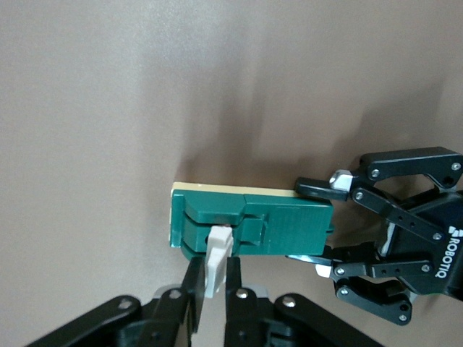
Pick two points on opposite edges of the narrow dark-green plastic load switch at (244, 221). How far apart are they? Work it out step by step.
Actual size ≈ 11.8 cm
Opposite edges: (170, 219), (330, 225)
Size in the image = √((330 - 170)² + (225 - 219)²) = 160 px
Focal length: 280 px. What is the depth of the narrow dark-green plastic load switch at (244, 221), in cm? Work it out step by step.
Depth = focal length × actual size / size in the image = 280 × 11.8 / 160 = 20.6 cm
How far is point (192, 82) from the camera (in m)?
0.20
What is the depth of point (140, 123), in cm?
20.3
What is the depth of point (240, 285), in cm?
12.8
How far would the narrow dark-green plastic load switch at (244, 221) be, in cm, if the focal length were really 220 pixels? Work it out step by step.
Depth = focal length × actual size / size in the image = 220 × 11.8 / 160 = 16.2 cm
